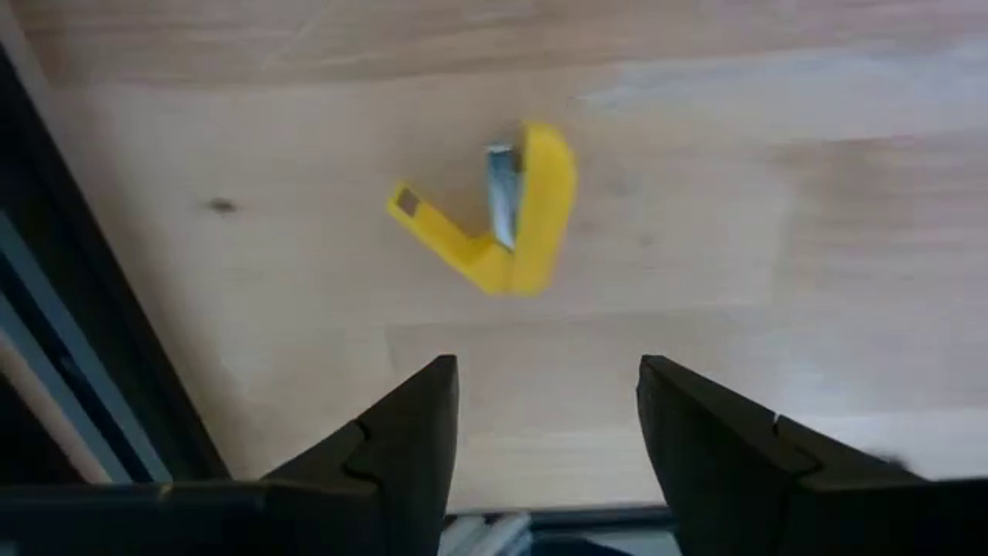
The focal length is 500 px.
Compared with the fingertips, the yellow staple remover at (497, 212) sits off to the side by 1cm left.
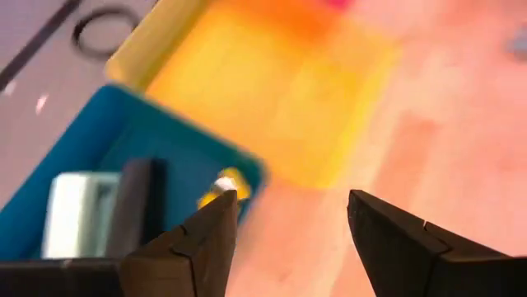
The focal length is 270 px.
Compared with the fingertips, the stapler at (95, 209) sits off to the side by 17cm left.
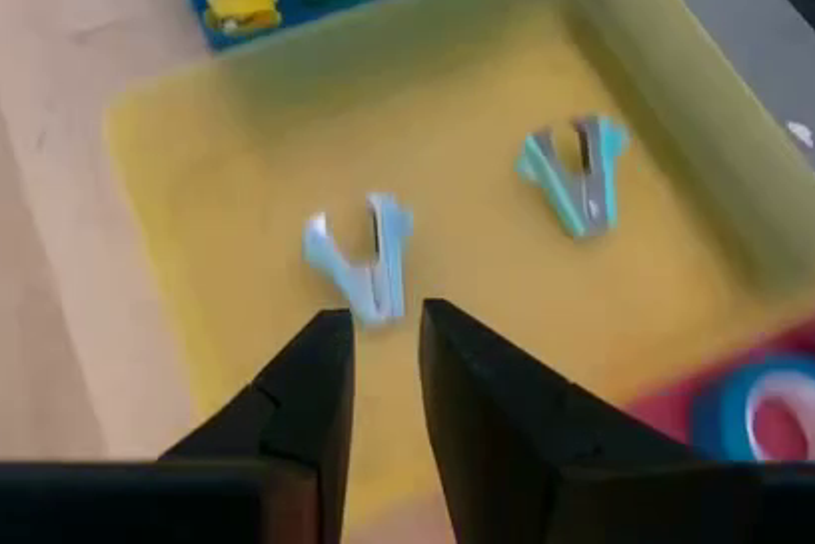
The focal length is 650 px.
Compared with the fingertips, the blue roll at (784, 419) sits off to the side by 19cm right.
